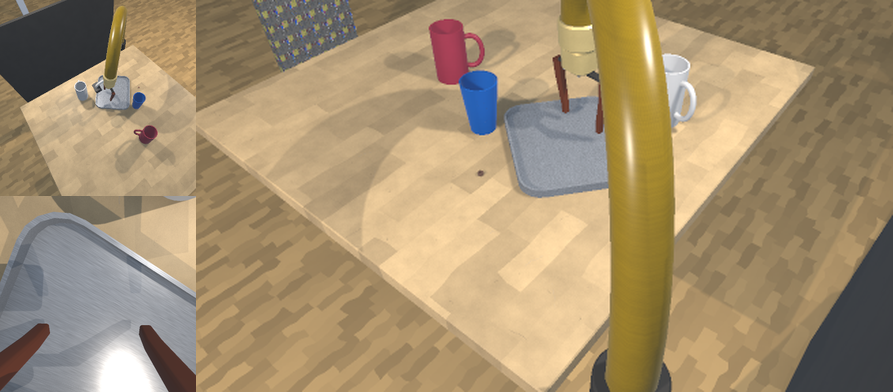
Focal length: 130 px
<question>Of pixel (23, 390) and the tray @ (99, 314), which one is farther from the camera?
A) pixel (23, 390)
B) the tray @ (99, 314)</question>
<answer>A)</answer>
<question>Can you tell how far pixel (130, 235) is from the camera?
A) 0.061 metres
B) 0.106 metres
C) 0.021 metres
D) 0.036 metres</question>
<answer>B)</answer>
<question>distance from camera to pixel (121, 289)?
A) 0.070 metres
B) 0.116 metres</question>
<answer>B)</answer>
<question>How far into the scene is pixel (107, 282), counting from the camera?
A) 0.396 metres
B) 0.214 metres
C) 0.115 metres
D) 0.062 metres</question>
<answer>C)</answer>
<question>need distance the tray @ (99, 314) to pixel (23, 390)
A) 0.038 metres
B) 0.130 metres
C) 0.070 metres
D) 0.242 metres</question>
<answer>B)</answer>
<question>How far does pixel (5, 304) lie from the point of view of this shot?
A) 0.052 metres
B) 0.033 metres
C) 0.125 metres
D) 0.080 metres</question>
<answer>C)</answer>
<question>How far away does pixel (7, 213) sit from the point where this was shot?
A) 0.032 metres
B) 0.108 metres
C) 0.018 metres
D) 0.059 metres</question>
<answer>B)</answer>
